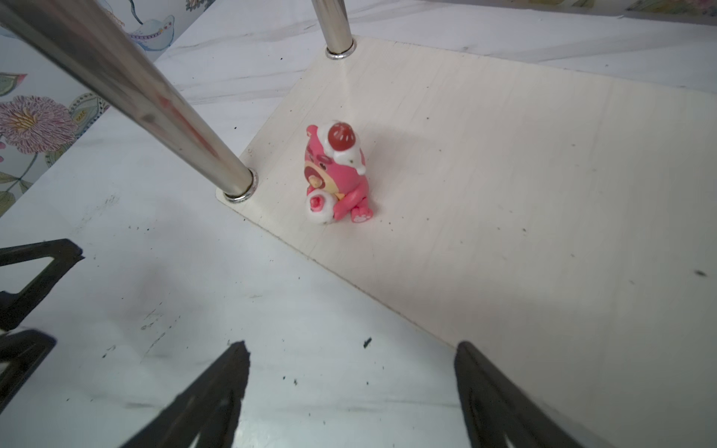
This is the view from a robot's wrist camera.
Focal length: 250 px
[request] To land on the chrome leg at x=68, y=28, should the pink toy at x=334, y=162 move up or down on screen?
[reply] Up
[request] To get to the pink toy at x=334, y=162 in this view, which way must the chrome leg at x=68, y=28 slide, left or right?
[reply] Right
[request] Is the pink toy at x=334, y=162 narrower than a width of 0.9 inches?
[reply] No
